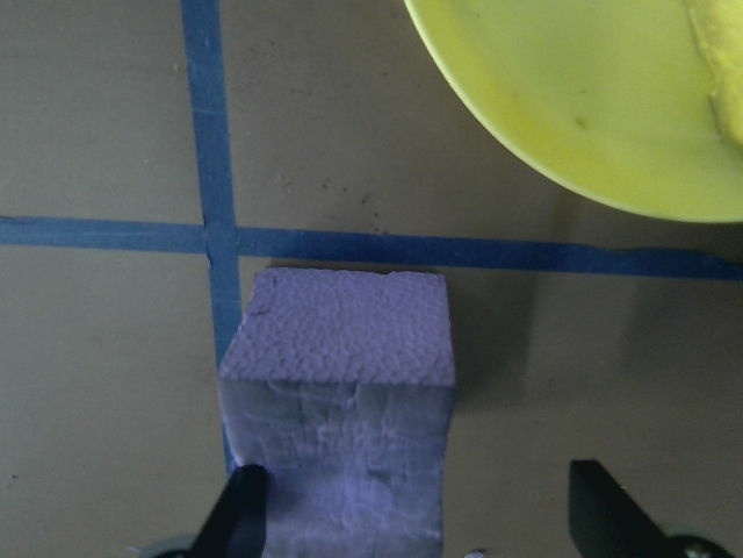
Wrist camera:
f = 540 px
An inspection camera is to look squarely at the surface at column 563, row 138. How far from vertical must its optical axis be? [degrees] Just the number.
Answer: 54
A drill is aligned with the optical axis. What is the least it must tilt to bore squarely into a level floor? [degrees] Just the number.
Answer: 26
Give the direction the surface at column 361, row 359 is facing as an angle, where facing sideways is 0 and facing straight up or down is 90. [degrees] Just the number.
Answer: 1
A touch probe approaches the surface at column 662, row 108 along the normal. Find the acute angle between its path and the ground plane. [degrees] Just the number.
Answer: 83
